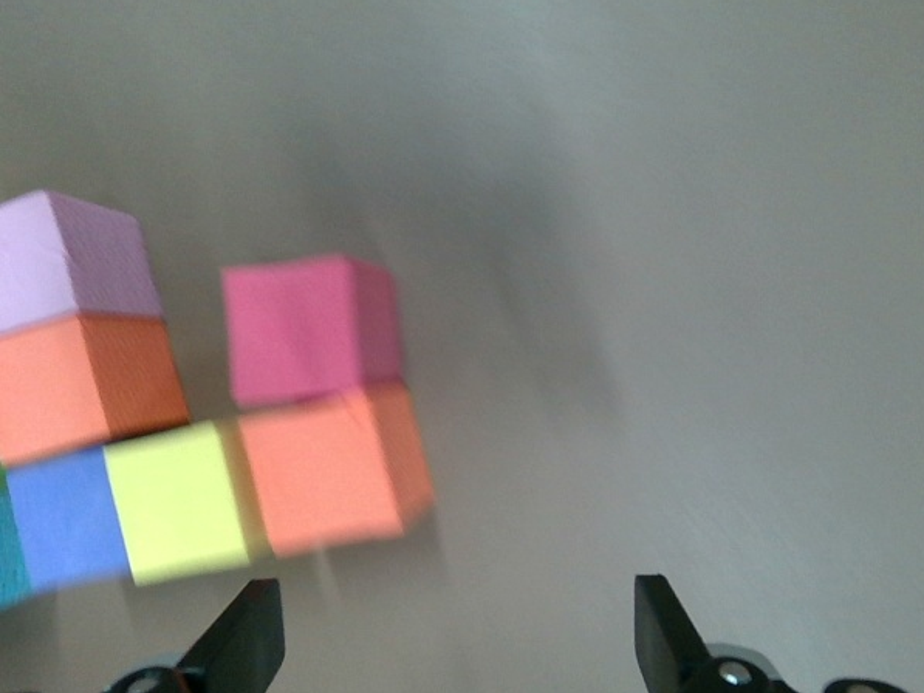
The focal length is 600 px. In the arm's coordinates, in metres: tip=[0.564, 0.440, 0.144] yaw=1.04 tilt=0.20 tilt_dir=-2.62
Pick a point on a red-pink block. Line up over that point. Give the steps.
Red-pink block: at (311, 322)
Where the gripper would land: (524, 478)
Offset right in the picture ≈ -0.084 m
Offset up in the picture ≈ 0.078 m
Picture right, in the arm's axes = (cos(yaw), sin(yaw)) = (cos(1.04), sin(1.04)) = (0.506, 0.862)
Picture up, in the arm's axes = (-sin(yaw), cos(yaw)) = (-0.862, 0.506)
Move = offset right * picture right + offset up * picture up = -0.084 * (0.506, 0.862) + 0.078 * (-0.862, 0.506) = (-0.110, -0.033) m
Target = tip + move = (0.564, 0.440) + (-0.110, -0.033) = (0.454, 0.407) m
Length of the move = sqrt((-0.110)^2 + (-0.033)^2) = 0.115 m
Lined up to begin with (within 0.02 m)? 0.115 >= 0.02, so no
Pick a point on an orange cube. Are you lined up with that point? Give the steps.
Orange cube: at (87, 379)
Where the gripper would land: (524, 478)
Offset right in the picture ≈ -0.200 m
Offset up in the picture ≈ 0.054 m
Picture right, in the arm's axes = (cos(yaw), sin(yaw)) = (cos(1.04), sin(1.04)) = (0.506, 0.862)
Picture up, in the arm's axes = (-sin(yaw), cos(yaw)) = (-0.862, 0.506)
Move = offset right * picture right + offset up * picture up = -0.200 * (0.506, 0.862) + 0.054 * (-0.862, 0.506) = (-0.148, -0.145) m
Target = tip + move = (0.564, 0.440) + (-0.148, -0.145) = (0.416, 0.295) m
Length of the move = sqrt((-0.148)^2 + (-0.145)^2) = 0.207 m
Lined up (within 0.02 m)? 0.207 >= 0.02, so no
